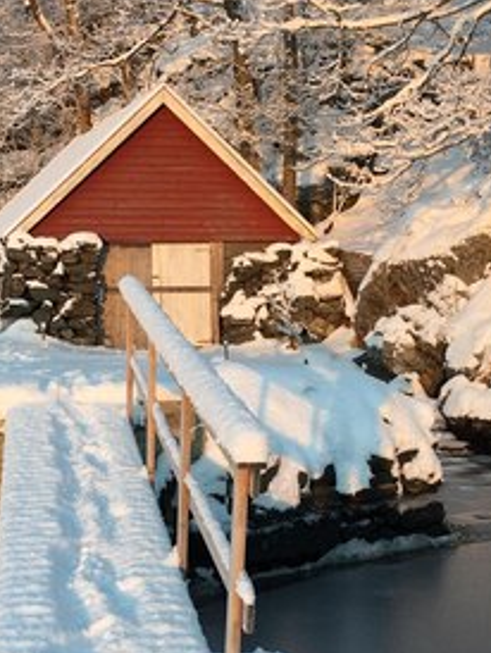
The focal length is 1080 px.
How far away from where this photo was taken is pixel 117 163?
2067 cm

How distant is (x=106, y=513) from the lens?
639 centimetres

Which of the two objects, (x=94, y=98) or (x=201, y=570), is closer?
(x=201, y=570)

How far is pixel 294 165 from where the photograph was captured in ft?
88.6

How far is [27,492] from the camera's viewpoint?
21.4 ft

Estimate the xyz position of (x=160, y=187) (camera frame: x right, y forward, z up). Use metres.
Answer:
(-1.65, 21.03, 2.69)

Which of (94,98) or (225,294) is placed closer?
(225,294)

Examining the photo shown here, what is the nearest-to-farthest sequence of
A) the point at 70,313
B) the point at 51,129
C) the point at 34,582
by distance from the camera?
the point at 34,582
the point at 70,313
the point at 51,129

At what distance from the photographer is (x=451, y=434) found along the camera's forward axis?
59.9 ft

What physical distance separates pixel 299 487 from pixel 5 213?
13.0 meters

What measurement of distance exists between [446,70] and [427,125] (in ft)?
3.51

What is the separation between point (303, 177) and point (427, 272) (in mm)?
8725

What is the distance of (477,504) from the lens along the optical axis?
45.8 ft

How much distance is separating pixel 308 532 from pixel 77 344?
9610 mm

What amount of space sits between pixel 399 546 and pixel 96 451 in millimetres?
4961

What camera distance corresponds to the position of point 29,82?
30261 millimetres

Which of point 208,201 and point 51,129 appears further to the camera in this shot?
point 51,129

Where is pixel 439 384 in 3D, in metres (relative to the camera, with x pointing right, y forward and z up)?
(3.58, 20.20, -1.10)

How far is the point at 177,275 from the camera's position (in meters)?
21.5

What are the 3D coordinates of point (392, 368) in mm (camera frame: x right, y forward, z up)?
(2863, 21361, -835)

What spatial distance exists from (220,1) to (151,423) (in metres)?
18.9

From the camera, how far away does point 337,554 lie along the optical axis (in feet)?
36.0

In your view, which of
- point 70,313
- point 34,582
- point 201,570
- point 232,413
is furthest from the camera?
point 70,313
